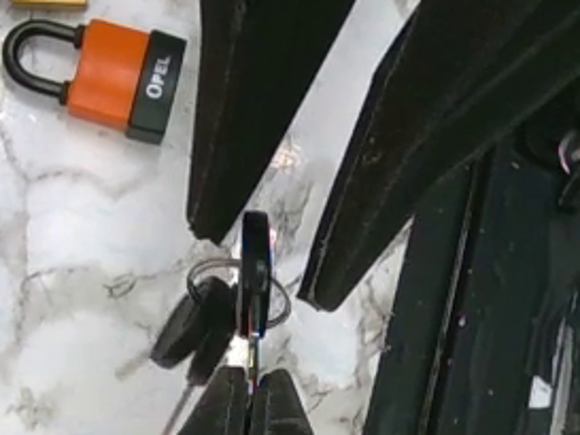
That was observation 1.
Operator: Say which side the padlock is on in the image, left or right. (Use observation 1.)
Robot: left
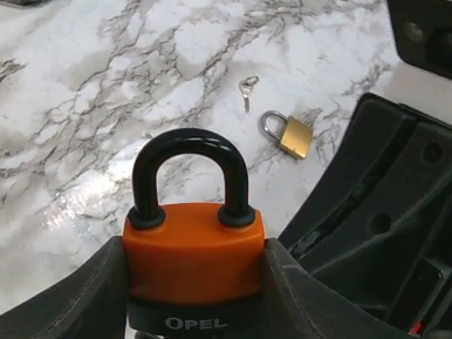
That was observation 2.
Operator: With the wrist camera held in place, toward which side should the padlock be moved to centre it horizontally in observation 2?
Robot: left
